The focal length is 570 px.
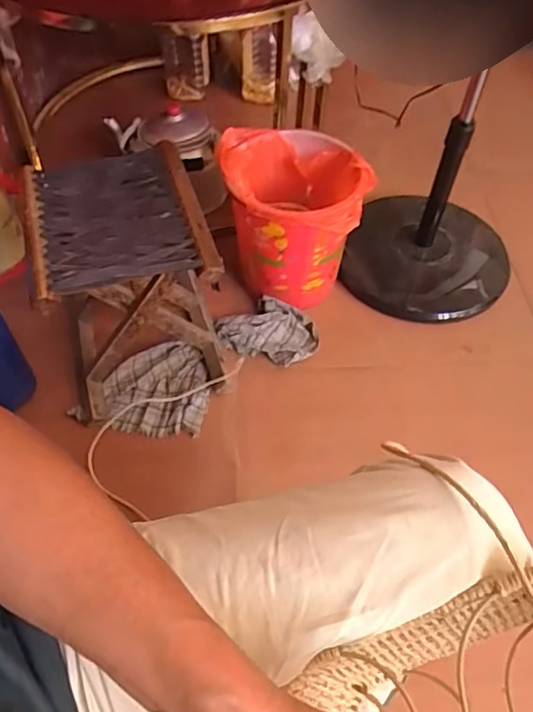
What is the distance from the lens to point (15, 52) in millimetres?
1143

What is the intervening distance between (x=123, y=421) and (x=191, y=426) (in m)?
0.118

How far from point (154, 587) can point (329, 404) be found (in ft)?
2.369

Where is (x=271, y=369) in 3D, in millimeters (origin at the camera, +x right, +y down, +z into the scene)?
(9, 25, 1039)

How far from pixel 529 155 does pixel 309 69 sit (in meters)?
0.709

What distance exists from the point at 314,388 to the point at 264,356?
11.0 centimetres

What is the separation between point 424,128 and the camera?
142.3 centimetres

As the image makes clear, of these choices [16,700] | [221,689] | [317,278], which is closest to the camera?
[221,689]

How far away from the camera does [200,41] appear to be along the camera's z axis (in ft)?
4.729

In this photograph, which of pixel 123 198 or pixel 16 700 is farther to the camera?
pixel 123 198

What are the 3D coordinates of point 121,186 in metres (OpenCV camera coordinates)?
(-0.224, -0.261, 0.879)

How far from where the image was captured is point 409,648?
0.418 meters

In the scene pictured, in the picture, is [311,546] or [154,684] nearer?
[154,684]

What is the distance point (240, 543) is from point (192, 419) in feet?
1.922

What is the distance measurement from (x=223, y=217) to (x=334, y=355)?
1.507 feet

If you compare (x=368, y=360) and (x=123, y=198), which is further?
(x=368, y=360)

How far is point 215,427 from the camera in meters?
0.968

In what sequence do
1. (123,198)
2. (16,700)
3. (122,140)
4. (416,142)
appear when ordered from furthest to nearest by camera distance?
(416,142) > (122,140) > (123,198) > (16,700)

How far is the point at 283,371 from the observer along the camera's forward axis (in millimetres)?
1039

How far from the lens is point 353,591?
1.206ft

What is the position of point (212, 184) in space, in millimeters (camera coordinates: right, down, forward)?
(-116, -367, 1219)

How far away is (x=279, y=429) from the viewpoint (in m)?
0.976

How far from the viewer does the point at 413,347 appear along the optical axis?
1077 mm
